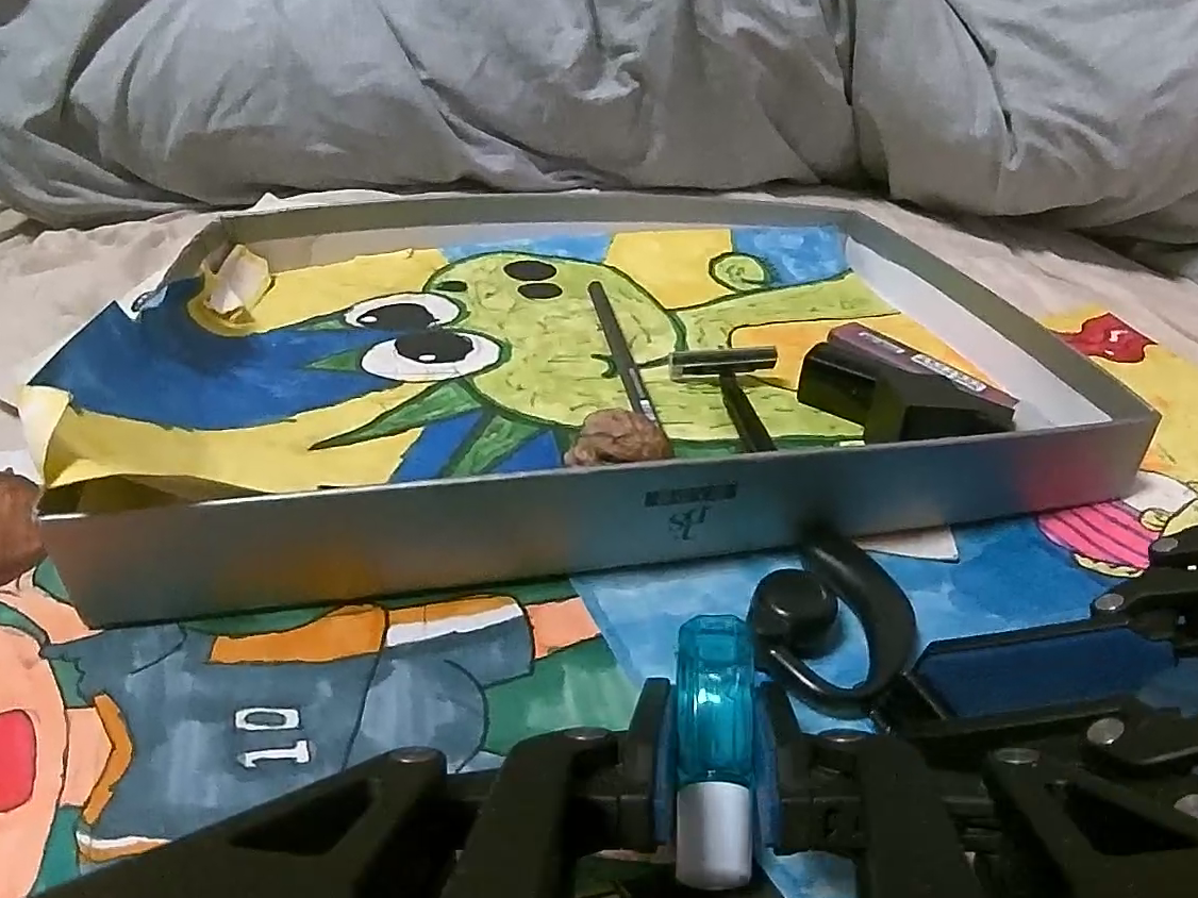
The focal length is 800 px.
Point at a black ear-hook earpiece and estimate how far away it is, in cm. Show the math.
Position in the image: (797, 605)
Edges: (771, 574), (895, 679)
Size in the image = √((895 - 771)² + (679 - 574)²) = 162 px
Physical size ≈ 4.1 cm
Depth = focal length × physical size / size in the image = 800 × 4.1 / 162 = 20.2 cm
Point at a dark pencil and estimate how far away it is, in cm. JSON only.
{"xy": [626, 365], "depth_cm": 29.8}
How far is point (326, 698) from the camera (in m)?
0.16
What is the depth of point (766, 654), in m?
0.19
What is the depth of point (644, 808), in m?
0.10
